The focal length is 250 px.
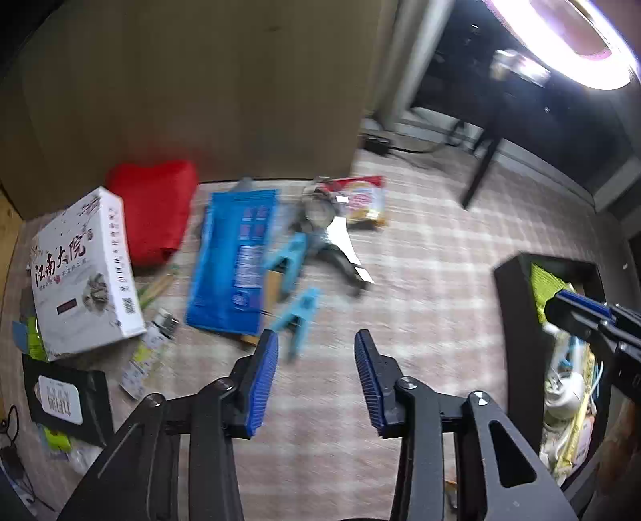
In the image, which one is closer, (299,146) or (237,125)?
(237,125)

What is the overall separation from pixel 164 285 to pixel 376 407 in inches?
6.93

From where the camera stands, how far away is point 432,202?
0.773 ft

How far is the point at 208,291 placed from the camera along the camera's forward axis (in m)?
0.169

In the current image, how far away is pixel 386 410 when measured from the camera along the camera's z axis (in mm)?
69

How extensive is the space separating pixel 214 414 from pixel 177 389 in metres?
0.120

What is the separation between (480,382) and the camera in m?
0.170

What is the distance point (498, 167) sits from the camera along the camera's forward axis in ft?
0.963

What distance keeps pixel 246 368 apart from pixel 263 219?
0.125 m

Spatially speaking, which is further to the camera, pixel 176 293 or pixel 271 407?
pixel 176 293

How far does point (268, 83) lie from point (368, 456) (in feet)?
0.938

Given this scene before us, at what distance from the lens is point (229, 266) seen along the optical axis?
0.570ft

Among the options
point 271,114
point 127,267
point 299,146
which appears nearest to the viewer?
point 127,267

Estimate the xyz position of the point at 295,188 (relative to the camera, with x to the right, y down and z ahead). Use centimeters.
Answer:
(-2.0, -7.5, 21.9)

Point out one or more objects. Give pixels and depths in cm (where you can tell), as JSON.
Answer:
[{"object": "blue flat pack", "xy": [236, 257], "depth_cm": 17.6}, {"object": "white label", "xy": [64, 397]}, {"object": "red pouch", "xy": [156, 213], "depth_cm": 16.0}, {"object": "plaid carpet", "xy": [420, 249], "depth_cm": 21.1}, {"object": "white printed box", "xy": [84, 273]}, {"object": "snack packet", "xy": [366, 202], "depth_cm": 21.1}]

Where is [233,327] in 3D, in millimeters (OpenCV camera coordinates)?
(-58, 39, 160)

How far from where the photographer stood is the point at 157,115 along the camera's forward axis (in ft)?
0.462

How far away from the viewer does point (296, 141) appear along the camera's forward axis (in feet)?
0.617
